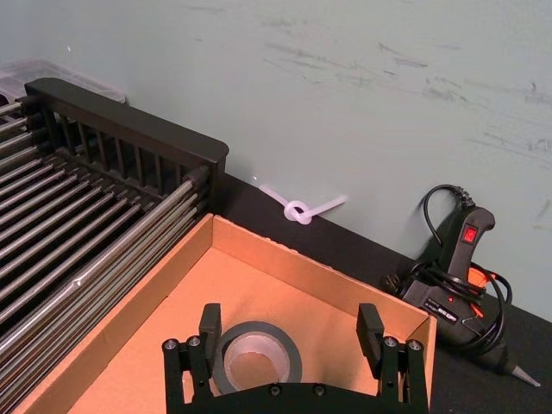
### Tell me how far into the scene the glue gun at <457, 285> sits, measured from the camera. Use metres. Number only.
0.262

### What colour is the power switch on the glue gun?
Red

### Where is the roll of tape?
In the open cardboard box

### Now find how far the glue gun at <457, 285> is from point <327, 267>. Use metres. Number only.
0.101

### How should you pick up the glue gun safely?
Grip it by the handle or body, keep clear of the metal nozzle in case it is hot, and don't snag the cord.

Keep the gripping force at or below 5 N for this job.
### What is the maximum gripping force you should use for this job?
You should use no more than 5 N of gripping force.

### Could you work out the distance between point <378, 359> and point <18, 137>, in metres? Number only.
0.374

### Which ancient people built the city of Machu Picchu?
Machu Picchu was built by the Inca.

